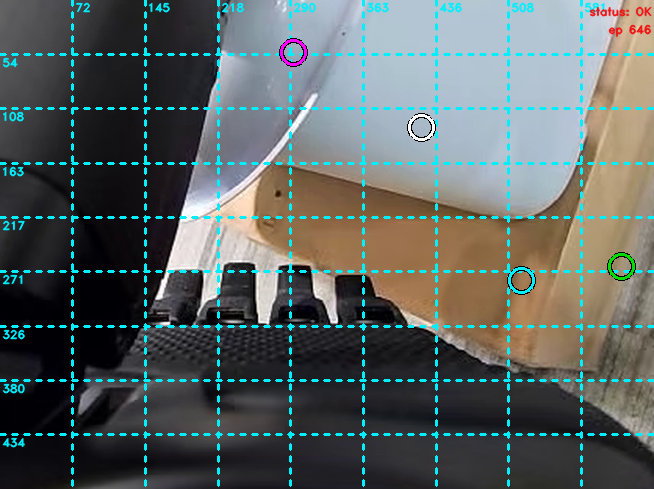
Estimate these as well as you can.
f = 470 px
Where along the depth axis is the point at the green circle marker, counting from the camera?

0.462 m

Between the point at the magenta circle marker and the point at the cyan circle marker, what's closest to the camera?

the point at the magenta circle marker

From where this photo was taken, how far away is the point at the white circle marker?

0.204 m

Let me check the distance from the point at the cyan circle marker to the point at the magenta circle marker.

0.288 m

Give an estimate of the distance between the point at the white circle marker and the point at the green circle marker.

0.345 m

